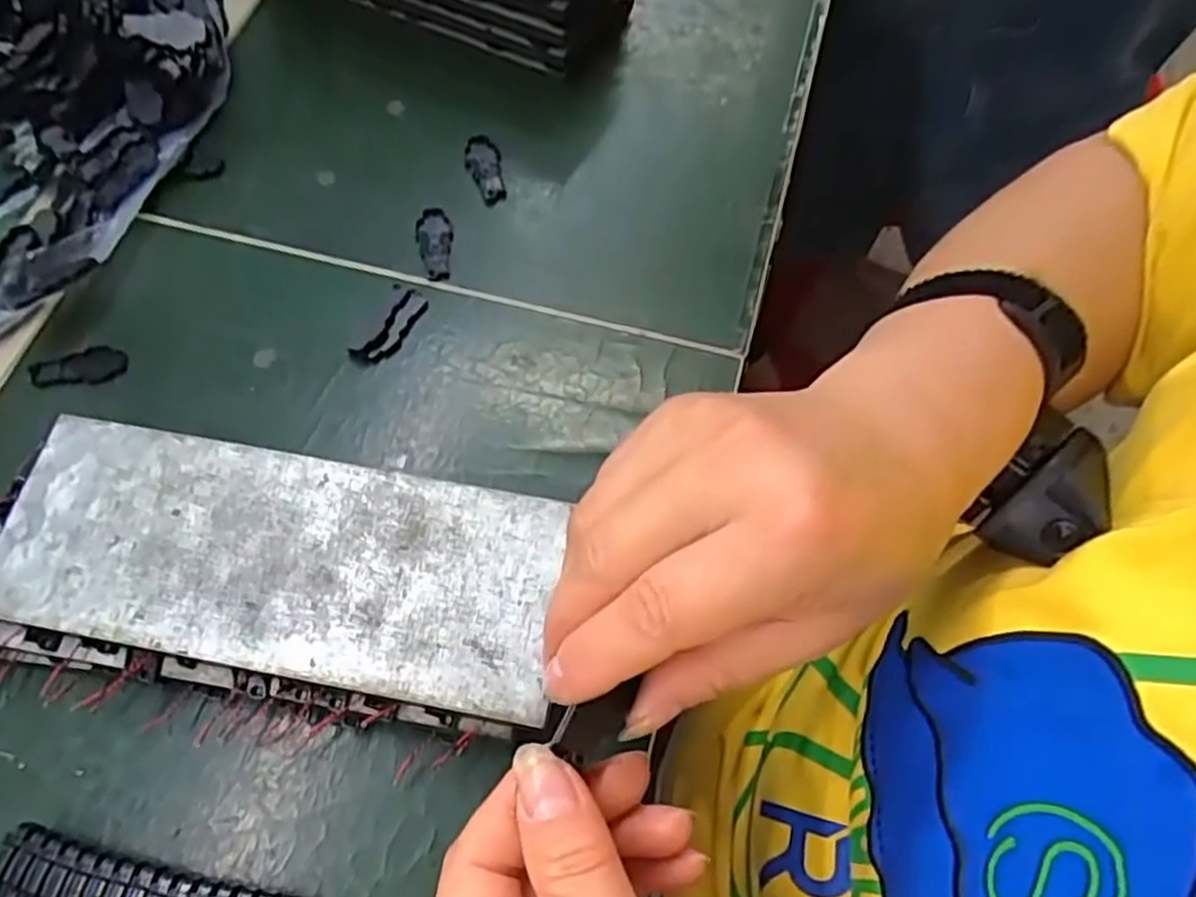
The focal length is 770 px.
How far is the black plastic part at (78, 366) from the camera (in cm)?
32.5
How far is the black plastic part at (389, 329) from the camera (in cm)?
32.9
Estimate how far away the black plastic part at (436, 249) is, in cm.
35.1
